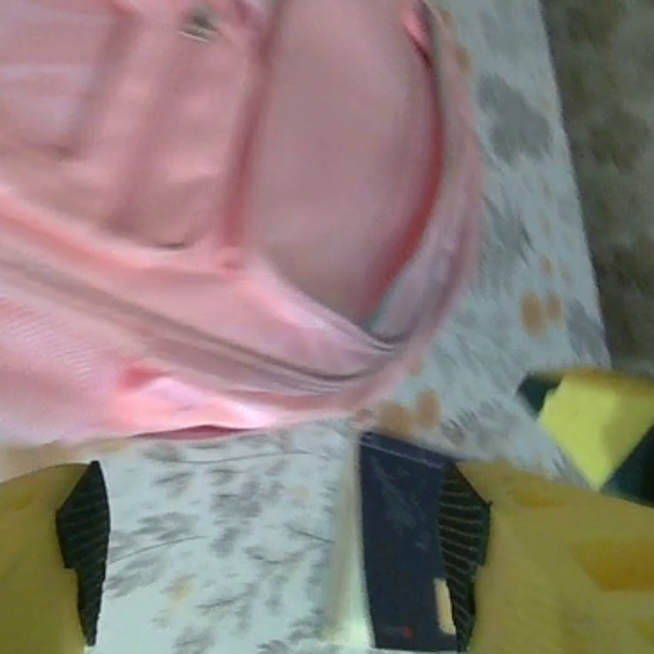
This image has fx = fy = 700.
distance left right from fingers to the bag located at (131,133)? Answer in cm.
left 5 cm
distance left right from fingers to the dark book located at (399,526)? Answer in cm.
right 9 cm
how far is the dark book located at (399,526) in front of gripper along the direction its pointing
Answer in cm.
26 cm
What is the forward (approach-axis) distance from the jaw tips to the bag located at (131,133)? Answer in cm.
19 cm
